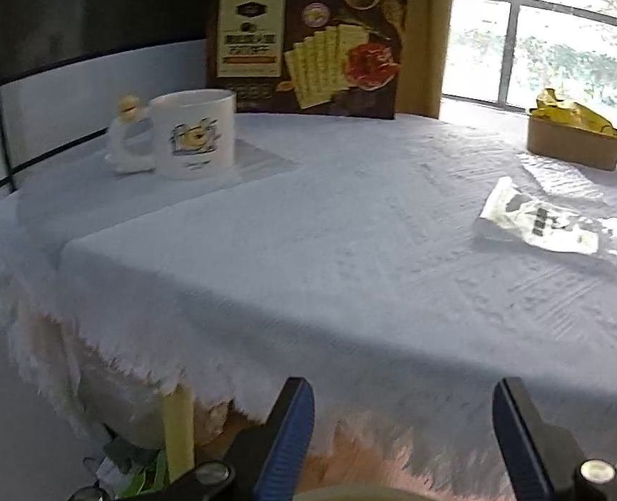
### Is the surface at (168, 252) farther from the camera than the surface at (391, 193)?
1. Yes 2. No
2.

### I'm trying to figure out if the surface at (496, 494) or the surface at (268, 158) is closer to the camera. Which?
1. the surface at (496, 494) 2. the surface at (268, 158)
1.

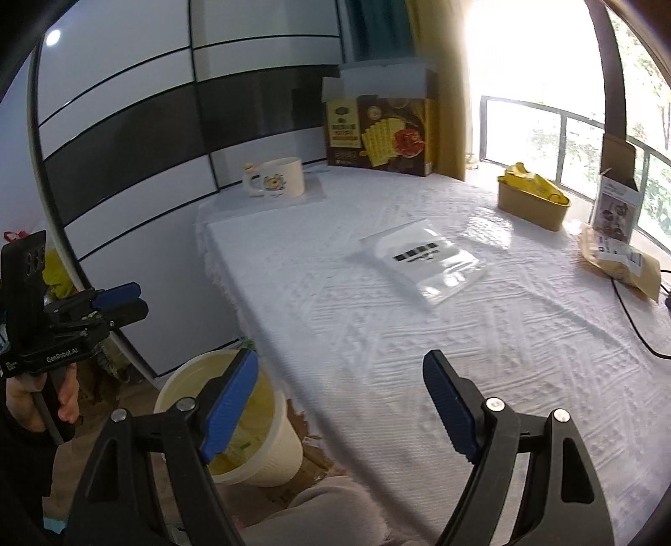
### Is the surface at (461, 103) farther from the camera than the surface at (373, 229)?
1. Yes 2. No
1.

### I'm trying to figure out if the surface at (361, 224) or the surface at (465, 179) is closer to the camera. Which?
1. the surface at (465, 179) 2. the surface at (361, 224)
2.

